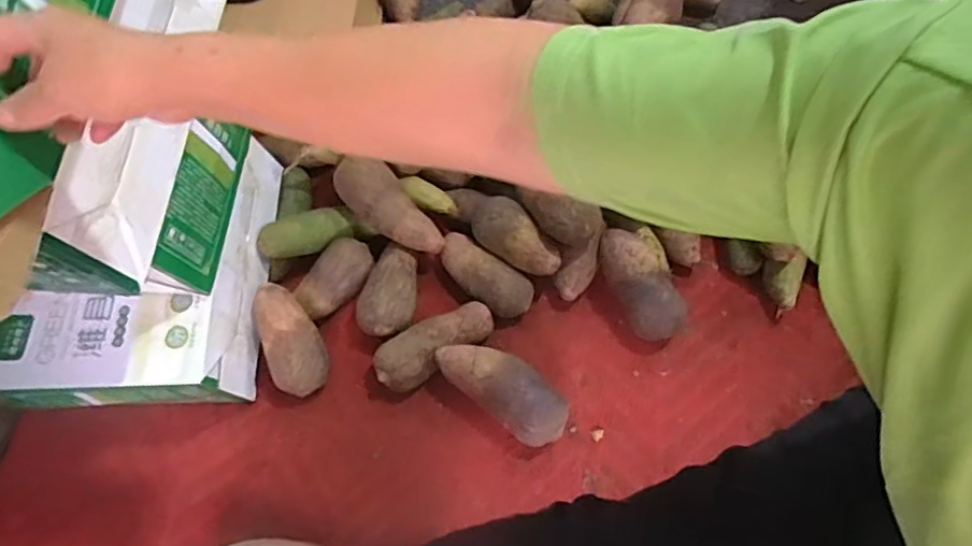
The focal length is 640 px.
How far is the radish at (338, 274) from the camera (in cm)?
86.5
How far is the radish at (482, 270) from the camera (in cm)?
87.4
